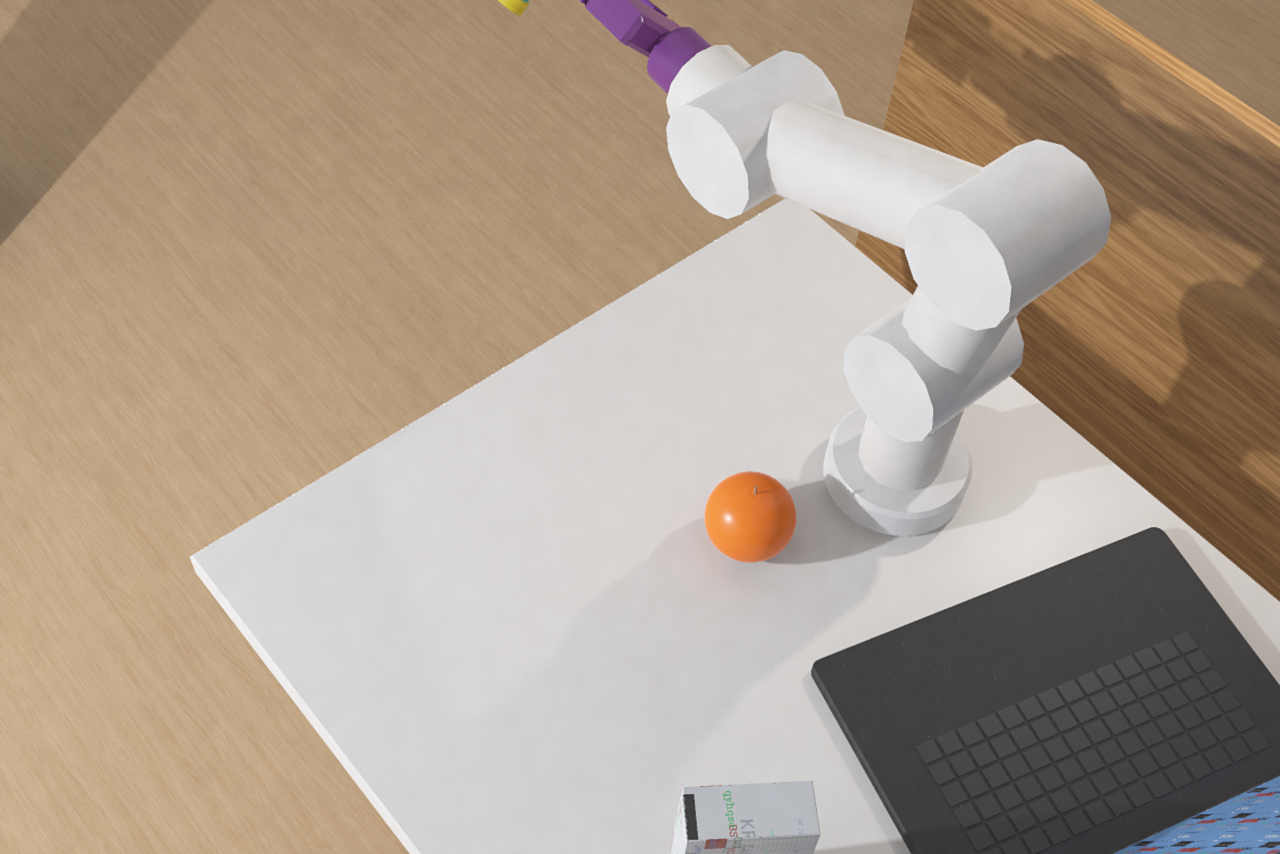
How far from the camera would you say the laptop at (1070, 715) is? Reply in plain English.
The laptop at (1070, 715) lies at roughly 4.0 ft from the camera.

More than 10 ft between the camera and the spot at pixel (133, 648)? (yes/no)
no

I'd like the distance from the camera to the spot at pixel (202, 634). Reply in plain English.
The z-distance from the camera to the spot at pixel (202, 634) is 7.3 ft.

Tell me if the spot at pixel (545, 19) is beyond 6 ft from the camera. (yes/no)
yes

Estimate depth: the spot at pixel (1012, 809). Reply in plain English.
Seen from the camera, the spot at pixel (1012, 809) lies at a depth of 3.8 ft.

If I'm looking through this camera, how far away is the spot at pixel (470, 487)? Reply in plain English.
The distance from the camera to the spot at pixel (470, 487) is 4.3 ft.

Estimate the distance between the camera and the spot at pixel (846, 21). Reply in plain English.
The photo places the spot at pixel (846, 21) at a depth of 10.2 ft.

